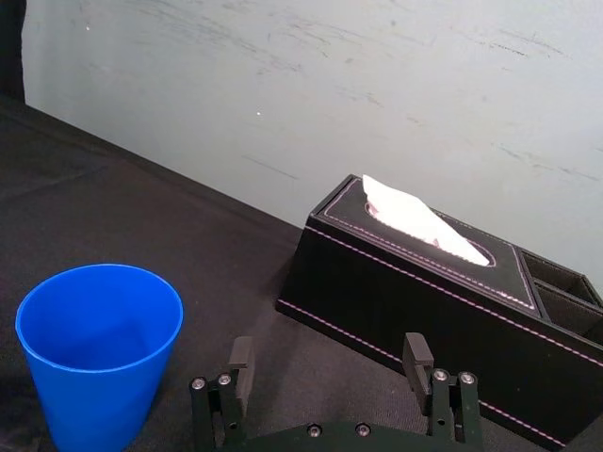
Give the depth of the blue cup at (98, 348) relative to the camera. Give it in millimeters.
Approximately 198 millimeters.
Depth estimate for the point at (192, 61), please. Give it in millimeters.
Roughly 683 millimeters from the viewpoint.
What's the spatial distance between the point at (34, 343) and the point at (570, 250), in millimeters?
~692 millimeters
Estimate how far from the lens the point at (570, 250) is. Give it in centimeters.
59 centimeters from the camera.
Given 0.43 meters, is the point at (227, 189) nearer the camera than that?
no
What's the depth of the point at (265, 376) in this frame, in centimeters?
It's 25 centimeters away.
